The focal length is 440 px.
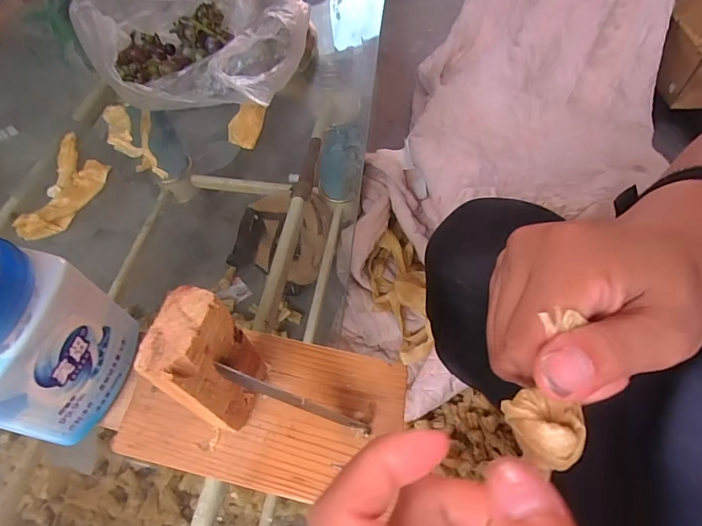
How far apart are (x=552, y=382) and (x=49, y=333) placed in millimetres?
232

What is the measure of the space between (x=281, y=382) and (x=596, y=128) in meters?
0.89

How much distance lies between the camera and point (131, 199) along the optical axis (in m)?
0.40

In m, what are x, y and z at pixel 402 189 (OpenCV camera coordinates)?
(0.092, -0.131, 0.782)

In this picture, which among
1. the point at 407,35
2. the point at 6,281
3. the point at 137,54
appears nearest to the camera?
the point at 6,281

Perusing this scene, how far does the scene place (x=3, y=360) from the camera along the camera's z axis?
0.663 ft

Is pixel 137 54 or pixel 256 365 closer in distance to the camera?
pixel 256 365

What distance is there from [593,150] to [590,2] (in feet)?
1.07

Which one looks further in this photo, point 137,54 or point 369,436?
point 137,54

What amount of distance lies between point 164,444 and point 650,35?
109.0 centimetres

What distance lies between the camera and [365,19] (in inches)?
24.96

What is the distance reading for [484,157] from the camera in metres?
0.84

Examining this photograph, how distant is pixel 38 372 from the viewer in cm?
22.0

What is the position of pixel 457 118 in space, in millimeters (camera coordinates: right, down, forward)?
(214, -291, 876)

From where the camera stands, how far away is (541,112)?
0.92 m

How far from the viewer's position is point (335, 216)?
2.646ft

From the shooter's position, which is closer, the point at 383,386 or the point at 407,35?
the point at 383,386

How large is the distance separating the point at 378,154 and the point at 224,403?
0.69 metres

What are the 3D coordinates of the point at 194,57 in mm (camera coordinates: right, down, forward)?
(-172, -226, 478)

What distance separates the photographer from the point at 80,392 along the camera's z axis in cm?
25.1

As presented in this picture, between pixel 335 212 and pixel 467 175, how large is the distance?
9.73 inches

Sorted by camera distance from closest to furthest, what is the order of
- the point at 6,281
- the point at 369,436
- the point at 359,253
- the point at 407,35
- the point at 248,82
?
1. the point at 6,281
2. the point at 369,436
3. the point at 248,82
4. the point at 359,253
5. the point at 407,35

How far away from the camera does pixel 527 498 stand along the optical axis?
4.29 inches
